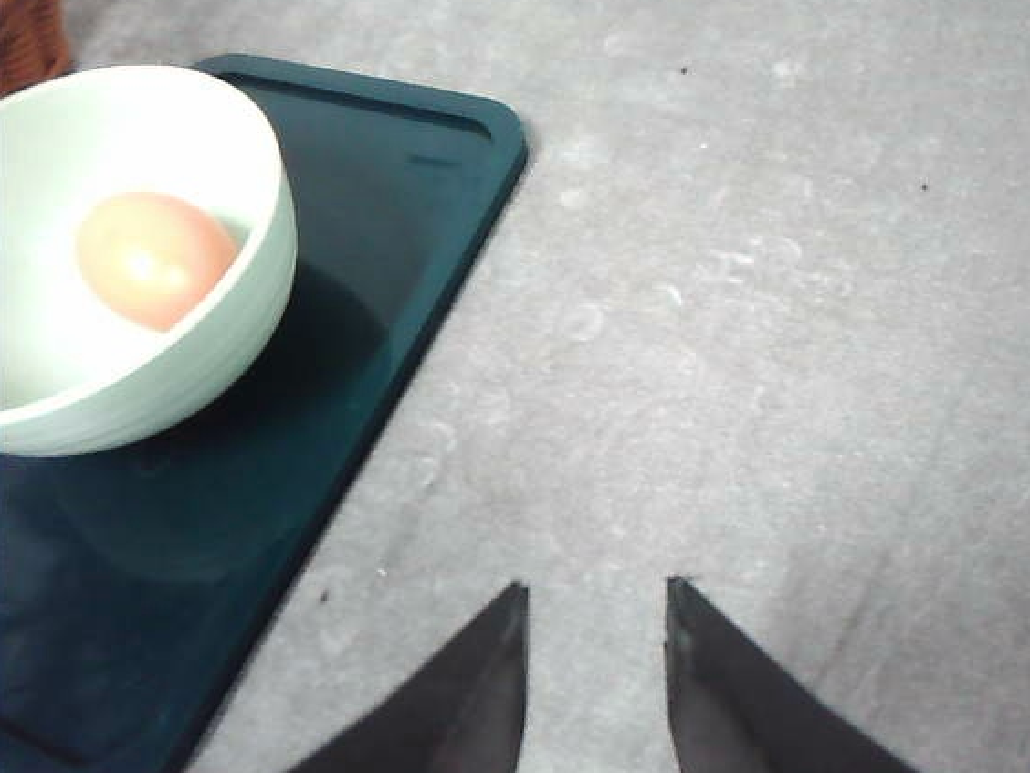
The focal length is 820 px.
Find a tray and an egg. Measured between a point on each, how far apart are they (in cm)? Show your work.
Tray: at (150, 556), depth ≈ 24.3 cm
Egg: at (154, 254), depth ≈ 24.2 cm
Offset in the image plane ≈ 8.8 cm
Depth offset = 24.3 - 24.2 = 0.1 cm
Distance = sqrt(offset in the image plane^2 + depth offset^2) = sqrt(8.8^2 + 0.1^2) = 8.8 cm
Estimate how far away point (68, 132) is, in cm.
26.9
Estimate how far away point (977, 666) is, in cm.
20.9
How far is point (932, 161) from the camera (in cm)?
29.3
